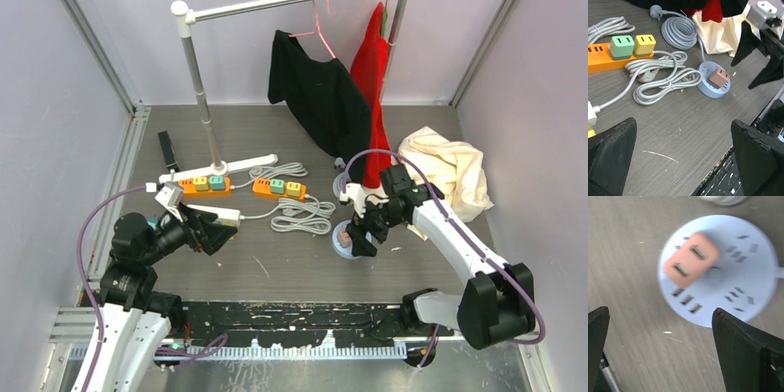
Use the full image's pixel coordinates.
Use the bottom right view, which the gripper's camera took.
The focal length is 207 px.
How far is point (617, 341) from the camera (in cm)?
27.1
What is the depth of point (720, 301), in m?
0.198
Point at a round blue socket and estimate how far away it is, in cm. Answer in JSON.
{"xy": [744, 279], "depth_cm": 18.8}
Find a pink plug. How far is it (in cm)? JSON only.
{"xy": [691, 260], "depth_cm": 14.8}
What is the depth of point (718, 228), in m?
0.182
